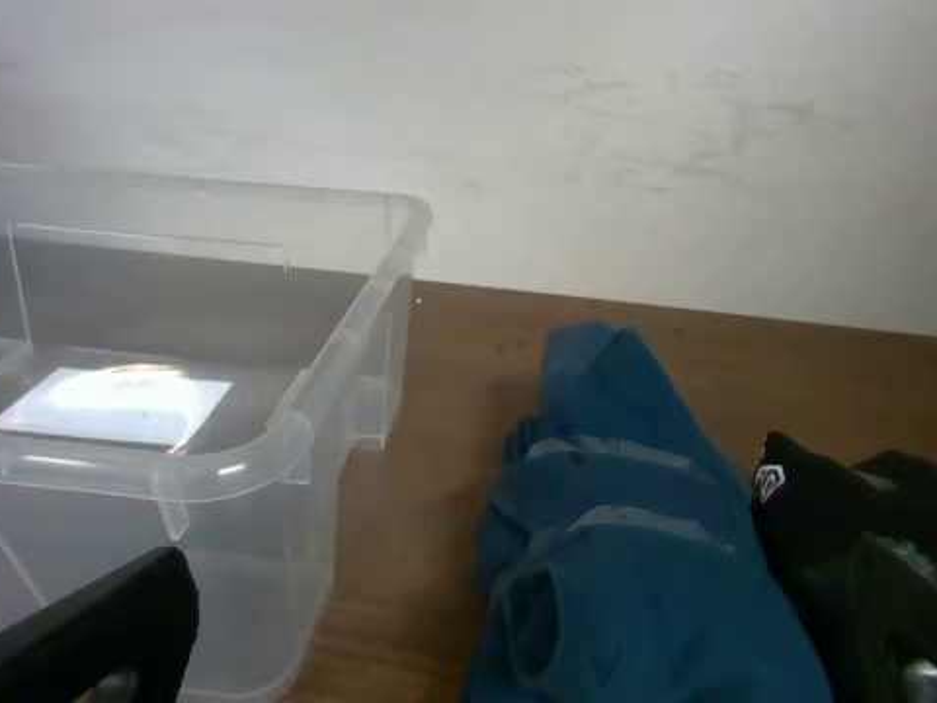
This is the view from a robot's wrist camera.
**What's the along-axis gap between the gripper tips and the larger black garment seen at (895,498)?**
17.7cm

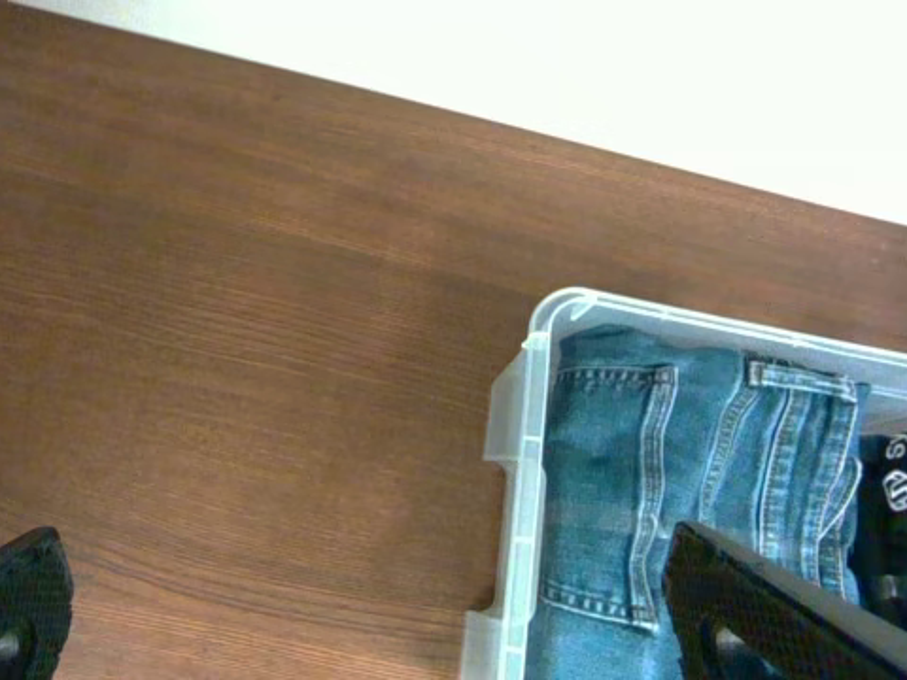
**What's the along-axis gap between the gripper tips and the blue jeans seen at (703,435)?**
21.6cm

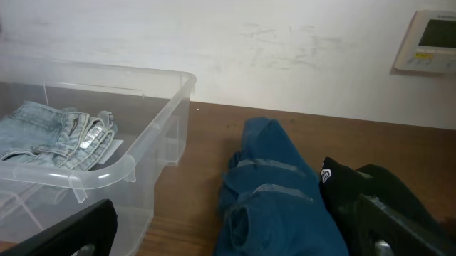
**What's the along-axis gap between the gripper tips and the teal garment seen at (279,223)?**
7.6cm

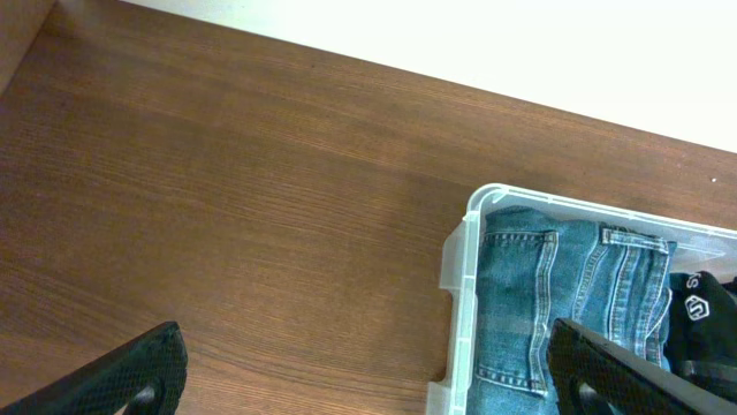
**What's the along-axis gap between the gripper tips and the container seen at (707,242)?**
24.1cm

